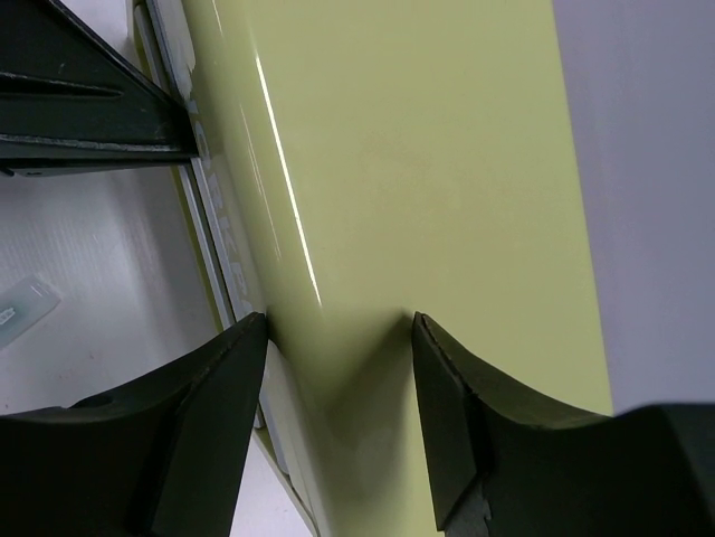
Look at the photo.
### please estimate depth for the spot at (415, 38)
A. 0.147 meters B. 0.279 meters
A. 0.147 meters

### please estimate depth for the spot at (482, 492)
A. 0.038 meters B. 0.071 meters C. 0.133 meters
B. 0.071 meters

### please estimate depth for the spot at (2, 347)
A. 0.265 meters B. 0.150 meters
A. 0.265 meters

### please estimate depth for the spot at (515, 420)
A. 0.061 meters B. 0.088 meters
A. 0.061 meters

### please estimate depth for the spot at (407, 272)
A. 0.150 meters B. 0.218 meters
A. 0.150 meters

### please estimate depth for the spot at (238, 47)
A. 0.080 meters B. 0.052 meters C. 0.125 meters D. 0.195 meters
C. 0.125 meters

